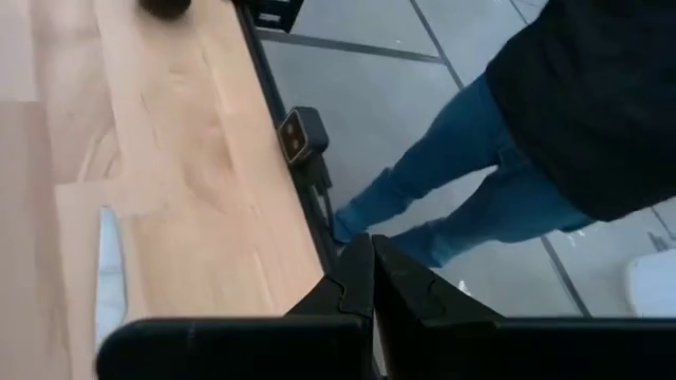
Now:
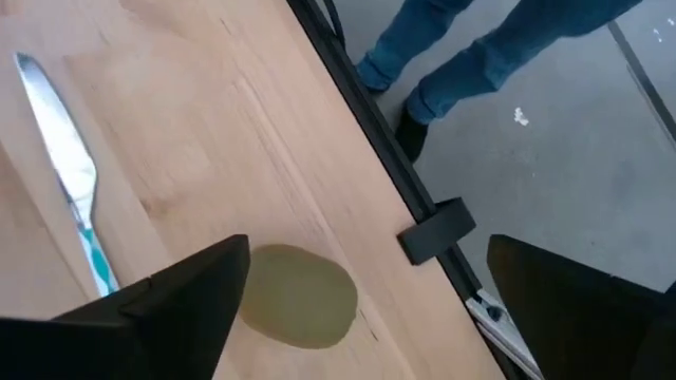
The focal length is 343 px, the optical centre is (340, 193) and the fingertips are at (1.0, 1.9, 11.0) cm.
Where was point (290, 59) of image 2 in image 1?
[292, 239]
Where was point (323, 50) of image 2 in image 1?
[316, 236]
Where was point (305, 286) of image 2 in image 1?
out of view
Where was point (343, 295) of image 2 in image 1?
out of view
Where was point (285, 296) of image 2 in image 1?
out of view
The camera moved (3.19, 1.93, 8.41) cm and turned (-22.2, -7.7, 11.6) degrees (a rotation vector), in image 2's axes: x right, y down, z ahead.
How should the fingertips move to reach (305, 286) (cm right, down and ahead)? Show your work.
Same point in image 1: out of view, so can't triangulate
Depth by eye ≈ 17.0 cm
Right of the camera = (x − centre x) × depth ÷ focal length = (305 − 340) × 17.0 ÷ 343 = -1.7 cm
Down from the camera = (y − centre y) × depth ÷ focal length = (286 − 193) × 17.0 ÷ 343 = 4.6 cm
Offset = (right, down, depth) − fingertips = (-1.7, 4.6, 17.0) − (1.0, 1.9, 11.0) = (-2.7, 2.7, 6.0) cm
Between the fingers? no
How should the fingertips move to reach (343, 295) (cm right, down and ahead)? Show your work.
Same point in image 1: out of view, so can't triangulate
Depth by eye ≈ 17.8 cm
Right of the camera = (x − centre x) × depth ÷ focal length = (343 − 340) × 17.8 ÷ 343 = 0.2 cm
Down from the camera = (y − centre y) × depth ÷ focal length = (295 − 193) × 17.8 ÷ 343 = 5.3 cm
Offset = (right, down, depth) − fingertips = (0.2, 5.3, 17.8) − (1.0, 1.9, 11.0) = (-0.8, 3.4, 6.8) cm
Between the fingers? no
